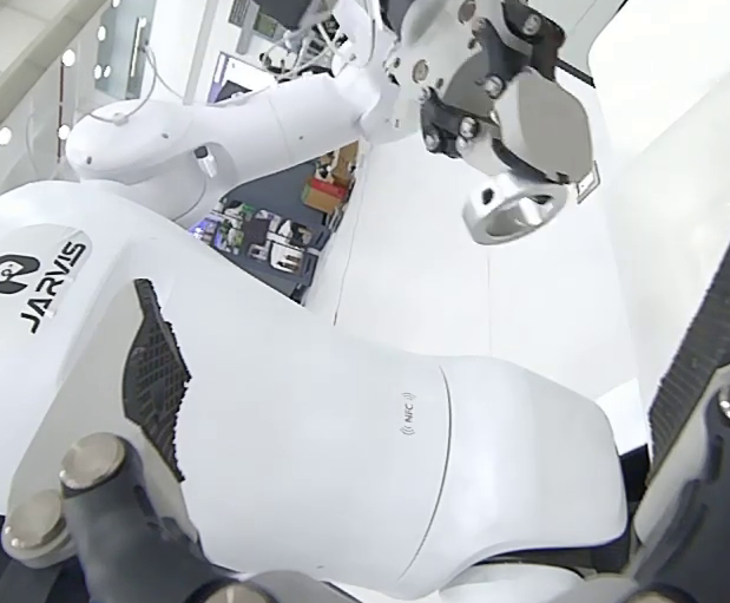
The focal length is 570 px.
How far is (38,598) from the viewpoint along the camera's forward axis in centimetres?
7.7

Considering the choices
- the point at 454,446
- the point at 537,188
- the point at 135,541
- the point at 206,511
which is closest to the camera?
the point at 135,541

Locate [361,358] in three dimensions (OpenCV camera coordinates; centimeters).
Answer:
(-0.7, 4.9, 50.5)

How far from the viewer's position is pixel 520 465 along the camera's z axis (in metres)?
0.481

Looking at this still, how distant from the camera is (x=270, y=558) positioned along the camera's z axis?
454 millimetres

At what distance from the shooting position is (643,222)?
1.715ft

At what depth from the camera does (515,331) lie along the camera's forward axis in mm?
2123

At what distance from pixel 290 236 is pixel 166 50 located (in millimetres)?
2649

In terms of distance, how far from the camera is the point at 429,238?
10.980 feet

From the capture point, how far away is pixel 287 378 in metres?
0.460

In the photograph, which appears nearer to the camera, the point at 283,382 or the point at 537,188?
the point at 537,188

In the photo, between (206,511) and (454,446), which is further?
(454,446)

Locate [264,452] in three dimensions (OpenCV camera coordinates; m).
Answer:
(-0.074, 0.108, 0.437)

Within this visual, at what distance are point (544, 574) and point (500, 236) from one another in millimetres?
364

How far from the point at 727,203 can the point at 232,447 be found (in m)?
0.442

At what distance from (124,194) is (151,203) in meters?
0.022

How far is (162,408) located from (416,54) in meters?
0.234

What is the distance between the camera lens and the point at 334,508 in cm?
45.7

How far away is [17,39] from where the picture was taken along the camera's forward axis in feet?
16.179

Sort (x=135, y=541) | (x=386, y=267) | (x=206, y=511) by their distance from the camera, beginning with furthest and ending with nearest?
(x=386, y=267) > (x=206, y=511) > (x=135, y=541)

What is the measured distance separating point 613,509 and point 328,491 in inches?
10.19

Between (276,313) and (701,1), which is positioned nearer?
(276,313)

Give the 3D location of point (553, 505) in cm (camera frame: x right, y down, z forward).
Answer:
(15.6, 17.5, 48.0)
